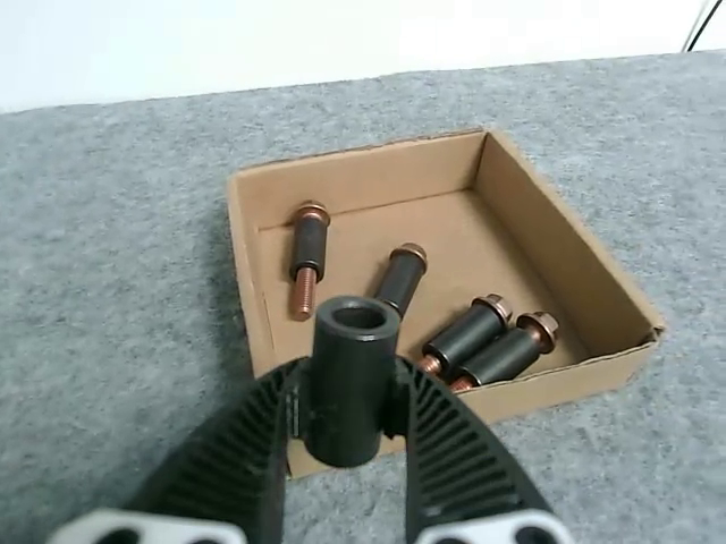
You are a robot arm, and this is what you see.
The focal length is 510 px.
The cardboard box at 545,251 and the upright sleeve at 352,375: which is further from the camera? the cardboard box
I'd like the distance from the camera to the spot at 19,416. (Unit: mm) 213 mm
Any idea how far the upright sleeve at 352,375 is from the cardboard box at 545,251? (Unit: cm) 17.6 cm
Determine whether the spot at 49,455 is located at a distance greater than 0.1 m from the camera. yes
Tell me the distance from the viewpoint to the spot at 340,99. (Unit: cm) 40.2 cm
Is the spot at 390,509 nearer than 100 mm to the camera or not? no
